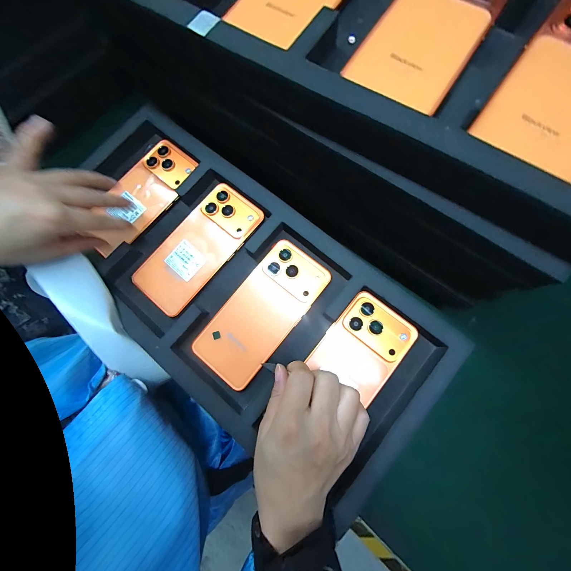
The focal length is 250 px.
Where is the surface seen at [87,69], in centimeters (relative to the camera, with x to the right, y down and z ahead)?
(-26.9, -29.3, 33.9)

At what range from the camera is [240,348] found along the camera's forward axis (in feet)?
0.895

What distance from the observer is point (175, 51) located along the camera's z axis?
0.220 m

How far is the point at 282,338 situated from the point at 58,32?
0.457 m

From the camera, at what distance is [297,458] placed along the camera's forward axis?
0.182 meters

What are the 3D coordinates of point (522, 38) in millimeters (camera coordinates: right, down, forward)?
(182, -190, 192)

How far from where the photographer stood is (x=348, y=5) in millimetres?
209

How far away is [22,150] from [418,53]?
332mm

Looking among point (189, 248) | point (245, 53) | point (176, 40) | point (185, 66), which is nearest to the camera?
point (245, 53)

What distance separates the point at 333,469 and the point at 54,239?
306 mm

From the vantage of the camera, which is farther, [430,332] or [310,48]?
[430,332]

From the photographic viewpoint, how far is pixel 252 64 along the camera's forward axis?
178mm

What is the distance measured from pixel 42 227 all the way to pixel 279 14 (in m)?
0.259

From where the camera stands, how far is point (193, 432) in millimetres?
341

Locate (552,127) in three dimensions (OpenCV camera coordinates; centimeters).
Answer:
(18.1, -10.7, 16.9)

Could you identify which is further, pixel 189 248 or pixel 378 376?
pixel 189 248

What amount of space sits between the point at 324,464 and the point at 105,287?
0.273m

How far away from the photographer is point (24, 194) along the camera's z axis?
20.2 cm

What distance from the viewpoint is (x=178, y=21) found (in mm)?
184

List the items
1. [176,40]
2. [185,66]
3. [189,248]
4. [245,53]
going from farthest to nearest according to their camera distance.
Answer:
[189,248]
[185,66]
[176,40]
[245,53]

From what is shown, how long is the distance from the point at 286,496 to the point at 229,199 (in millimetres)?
296

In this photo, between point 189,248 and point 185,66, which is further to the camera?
point 189,248

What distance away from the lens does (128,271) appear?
29.7 cm
